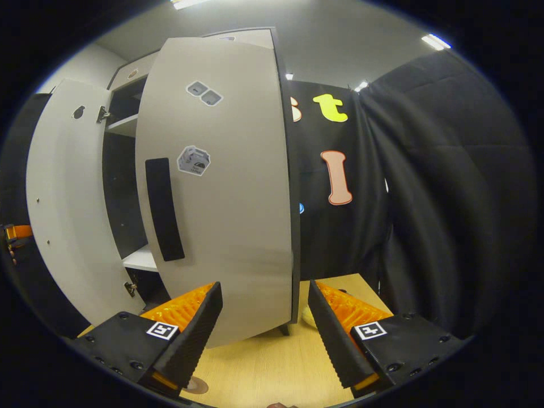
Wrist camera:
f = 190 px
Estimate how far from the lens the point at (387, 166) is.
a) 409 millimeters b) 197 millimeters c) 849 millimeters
c)
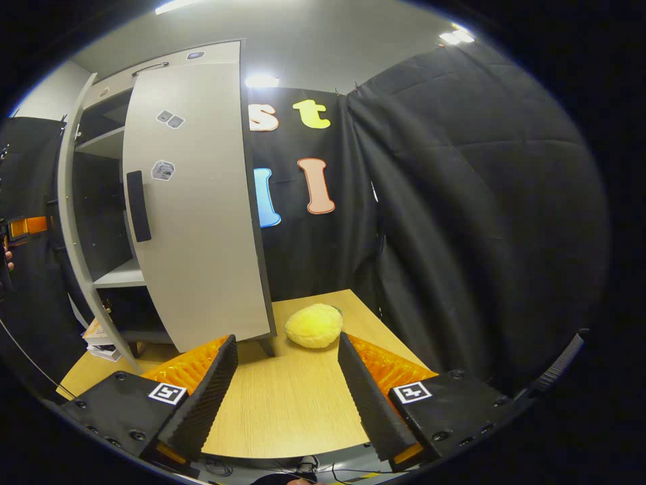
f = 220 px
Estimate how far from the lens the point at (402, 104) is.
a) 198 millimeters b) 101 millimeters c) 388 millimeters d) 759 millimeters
d)
